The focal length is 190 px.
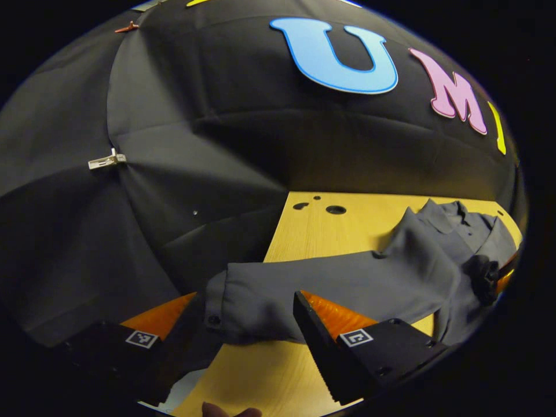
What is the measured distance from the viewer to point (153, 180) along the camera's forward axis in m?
0.400

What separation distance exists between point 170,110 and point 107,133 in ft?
0.613

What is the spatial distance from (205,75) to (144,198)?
1.349 feet

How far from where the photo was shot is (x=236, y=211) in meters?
0.542

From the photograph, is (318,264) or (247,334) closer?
(247,334)

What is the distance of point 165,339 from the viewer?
58 millimetres

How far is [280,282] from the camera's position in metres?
0.234

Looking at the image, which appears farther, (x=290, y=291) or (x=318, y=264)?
(x=318, y=264)

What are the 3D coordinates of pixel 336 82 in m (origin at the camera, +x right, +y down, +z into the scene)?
(0.153, -0.330, 0.322)

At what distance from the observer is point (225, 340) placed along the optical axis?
0.147 metres

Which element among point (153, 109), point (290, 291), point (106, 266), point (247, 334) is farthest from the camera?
point (153, 109)

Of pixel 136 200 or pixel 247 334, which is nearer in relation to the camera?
pixel 247 334

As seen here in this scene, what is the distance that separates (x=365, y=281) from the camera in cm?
22.7

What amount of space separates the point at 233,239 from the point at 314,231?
275 mm

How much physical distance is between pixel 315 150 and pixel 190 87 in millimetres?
395

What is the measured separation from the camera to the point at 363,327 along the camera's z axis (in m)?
0.076

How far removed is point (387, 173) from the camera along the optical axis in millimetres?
490

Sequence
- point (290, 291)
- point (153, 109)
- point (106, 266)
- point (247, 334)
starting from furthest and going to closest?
1. point (153, 109)
2. point (106, 266)
3. point (290, 291)
4. point (247, 334)

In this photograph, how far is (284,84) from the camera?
350 mm

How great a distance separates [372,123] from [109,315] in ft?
2.696

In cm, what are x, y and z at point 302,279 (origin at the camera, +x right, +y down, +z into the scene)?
(3.7, 11.1, 24.1)

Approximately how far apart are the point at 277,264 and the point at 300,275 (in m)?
0.042

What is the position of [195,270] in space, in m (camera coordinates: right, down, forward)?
(-0.239, 0.211, 0.480)
